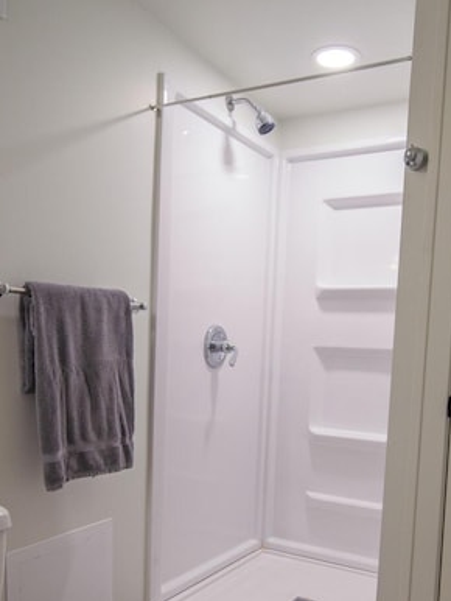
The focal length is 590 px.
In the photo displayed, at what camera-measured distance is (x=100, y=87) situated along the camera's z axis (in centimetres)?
197

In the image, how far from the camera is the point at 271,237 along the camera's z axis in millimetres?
2929

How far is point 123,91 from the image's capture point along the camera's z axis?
2056 millimetres

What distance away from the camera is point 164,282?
218 cm

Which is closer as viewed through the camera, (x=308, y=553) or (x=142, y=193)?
(x=142, y=193)

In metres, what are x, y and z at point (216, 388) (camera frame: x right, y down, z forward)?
(-0.04, 0.39, 2.51)

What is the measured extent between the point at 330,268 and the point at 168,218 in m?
0.99

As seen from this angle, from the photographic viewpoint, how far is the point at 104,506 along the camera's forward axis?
1910mm

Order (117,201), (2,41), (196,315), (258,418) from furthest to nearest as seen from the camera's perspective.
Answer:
(258,418)
(196,315)
(117,201)
(2,41)

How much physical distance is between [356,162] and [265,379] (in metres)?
1.08

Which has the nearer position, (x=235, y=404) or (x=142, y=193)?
(x=142, y=193)

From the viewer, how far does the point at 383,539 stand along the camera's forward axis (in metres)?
1.59

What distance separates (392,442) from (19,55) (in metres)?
1.46

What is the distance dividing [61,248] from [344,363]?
1517 mm

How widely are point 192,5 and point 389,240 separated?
4.18 feet

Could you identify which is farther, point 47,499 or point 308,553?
point 308,553

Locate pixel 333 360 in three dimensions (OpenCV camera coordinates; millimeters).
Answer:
(521, 303, 2833)

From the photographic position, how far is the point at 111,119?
2.00m

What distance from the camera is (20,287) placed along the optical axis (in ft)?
5.44

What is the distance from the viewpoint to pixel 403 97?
8.75ft

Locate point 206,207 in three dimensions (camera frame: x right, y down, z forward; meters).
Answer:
(-0.07, -0.35, 2.44)

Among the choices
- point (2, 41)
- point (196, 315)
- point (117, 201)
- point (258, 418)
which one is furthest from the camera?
point (258, 418)

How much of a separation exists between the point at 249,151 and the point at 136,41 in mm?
761
